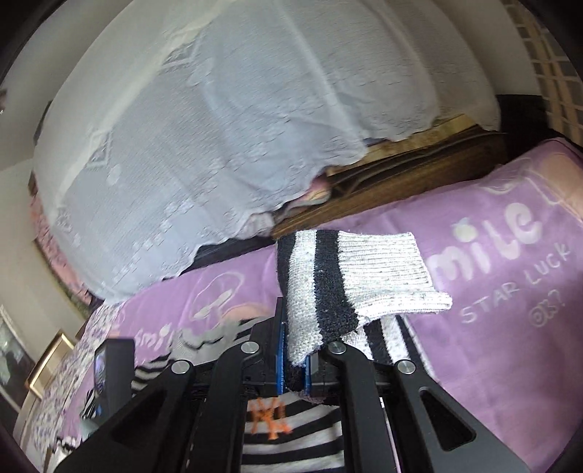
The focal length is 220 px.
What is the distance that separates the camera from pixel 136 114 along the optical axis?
18.10 inches

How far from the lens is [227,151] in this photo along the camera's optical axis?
19.62 inches

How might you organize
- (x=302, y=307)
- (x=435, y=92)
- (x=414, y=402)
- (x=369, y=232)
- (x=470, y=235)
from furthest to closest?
(x=435, y=92)
(x=369, y=232)
(x=470, y=235)
(x=302, y=307)
(x=414, y=402)

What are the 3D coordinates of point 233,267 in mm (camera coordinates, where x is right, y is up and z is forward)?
(-130, -43, 474)

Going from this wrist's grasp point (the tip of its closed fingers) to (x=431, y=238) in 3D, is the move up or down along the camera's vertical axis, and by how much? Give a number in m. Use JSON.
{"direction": "up", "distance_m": 0.047}

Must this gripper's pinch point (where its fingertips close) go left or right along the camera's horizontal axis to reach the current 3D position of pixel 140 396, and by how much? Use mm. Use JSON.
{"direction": "left", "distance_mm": 52}

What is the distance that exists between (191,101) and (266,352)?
24.02 inches

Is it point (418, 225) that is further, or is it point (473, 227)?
point (418, 225)

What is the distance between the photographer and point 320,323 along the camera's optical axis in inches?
3.64

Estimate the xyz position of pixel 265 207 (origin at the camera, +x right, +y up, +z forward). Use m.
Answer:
(-0.070, 0.100, 0.555)

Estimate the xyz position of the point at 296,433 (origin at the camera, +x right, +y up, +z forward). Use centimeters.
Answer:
(0.3, -15.7, 14.1)

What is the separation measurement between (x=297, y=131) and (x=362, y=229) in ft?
0.874

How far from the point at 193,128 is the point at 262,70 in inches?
9.24

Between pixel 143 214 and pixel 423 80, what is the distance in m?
0.890

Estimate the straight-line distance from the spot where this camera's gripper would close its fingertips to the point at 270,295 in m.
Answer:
0.212

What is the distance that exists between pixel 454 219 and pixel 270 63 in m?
0.467

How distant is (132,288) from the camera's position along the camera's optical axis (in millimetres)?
776

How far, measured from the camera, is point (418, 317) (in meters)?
0.185

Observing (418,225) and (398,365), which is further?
(418,225)

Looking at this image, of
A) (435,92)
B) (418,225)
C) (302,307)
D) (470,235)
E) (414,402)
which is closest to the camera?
(414,402)

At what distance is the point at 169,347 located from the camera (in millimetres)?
321

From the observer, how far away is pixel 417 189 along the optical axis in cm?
44.9

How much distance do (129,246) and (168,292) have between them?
30.9 cm

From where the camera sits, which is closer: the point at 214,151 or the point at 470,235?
the point at 470,235

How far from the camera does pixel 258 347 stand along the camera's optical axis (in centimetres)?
8.0

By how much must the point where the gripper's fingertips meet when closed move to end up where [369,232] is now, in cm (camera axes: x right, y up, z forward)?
(10.9, 5.8, 18.2)

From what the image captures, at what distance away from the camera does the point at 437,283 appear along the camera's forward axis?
0.200m
